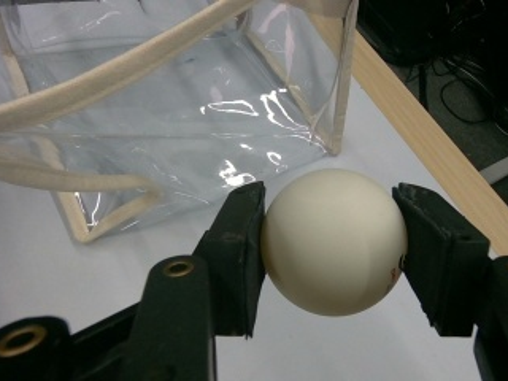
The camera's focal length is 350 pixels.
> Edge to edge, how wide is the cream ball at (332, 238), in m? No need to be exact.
Looks like 0.04 meters.
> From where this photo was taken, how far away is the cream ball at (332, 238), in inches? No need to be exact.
Estimated at 3 inches.
